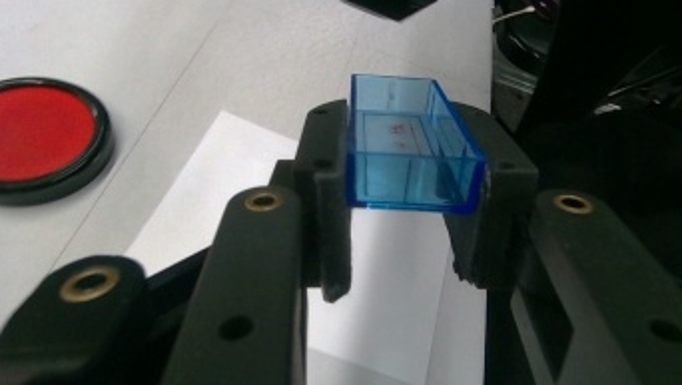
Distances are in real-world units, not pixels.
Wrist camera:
how far between pixel (8, 206) and pixel (270, 252) -> approximately 19.1 centimetres
how far between pixel (393, 374) and pixel (92, 290) -> approximately 16.2 centimetres
how far between pixel (202, 98) and pixel (639, 10) -> approximately 33.8 centimetres
